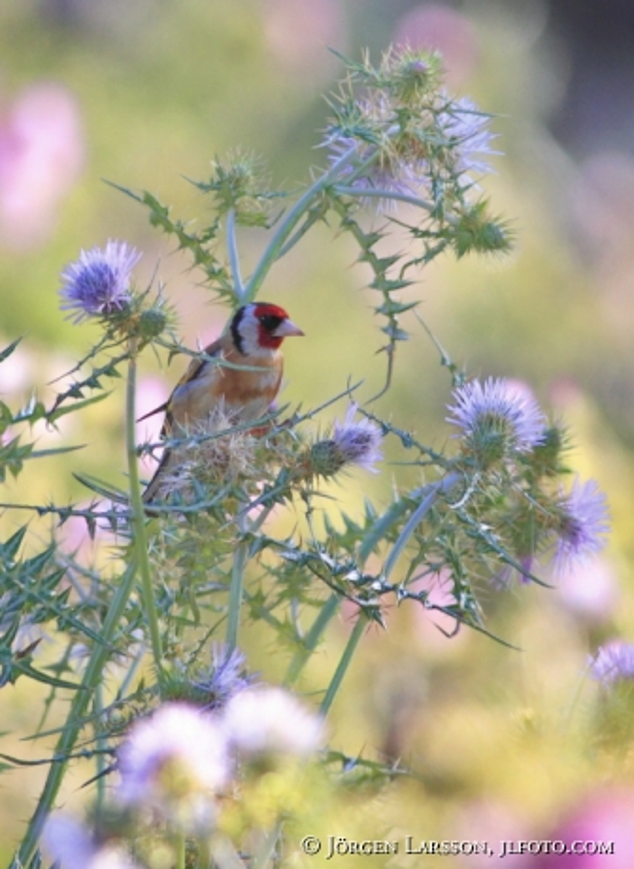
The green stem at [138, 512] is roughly 5 millimetres across.
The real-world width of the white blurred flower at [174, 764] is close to 43 millimetres.
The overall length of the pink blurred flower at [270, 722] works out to 40 millimetres.
